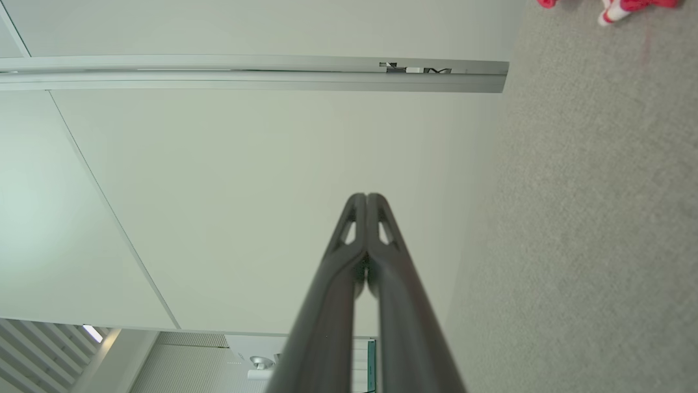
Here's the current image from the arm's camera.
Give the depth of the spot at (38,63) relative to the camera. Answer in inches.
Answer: Around 27.3 in.
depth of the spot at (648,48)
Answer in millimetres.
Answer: That's 145 mm.
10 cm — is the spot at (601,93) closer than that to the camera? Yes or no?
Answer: No.
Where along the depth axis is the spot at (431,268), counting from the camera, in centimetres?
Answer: Looks like 98.4 cm.
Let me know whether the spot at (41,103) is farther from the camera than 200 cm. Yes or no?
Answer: No.
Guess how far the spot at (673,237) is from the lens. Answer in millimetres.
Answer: It's roughly 134 mm from the lens.
